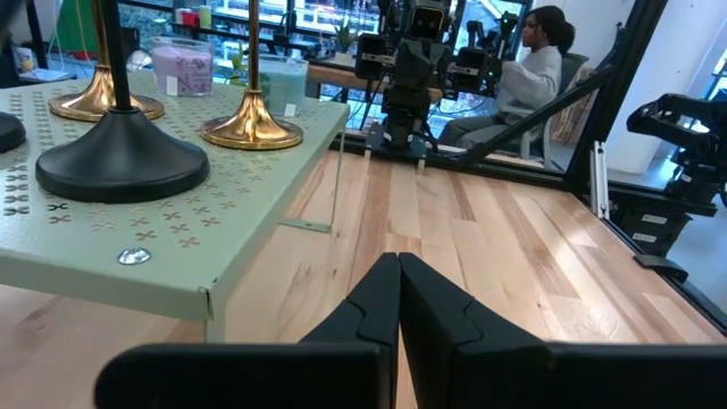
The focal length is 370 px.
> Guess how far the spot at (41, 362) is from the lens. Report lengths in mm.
249mm
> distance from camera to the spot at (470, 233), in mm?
524mm
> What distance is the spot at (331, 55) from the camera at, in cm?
239.1cm
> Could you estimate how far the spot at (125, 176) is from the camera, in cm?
15.2cm
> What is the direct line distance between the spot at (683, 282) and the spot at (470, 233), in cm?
28.9cm
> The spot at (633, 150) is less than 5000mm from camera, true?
yes
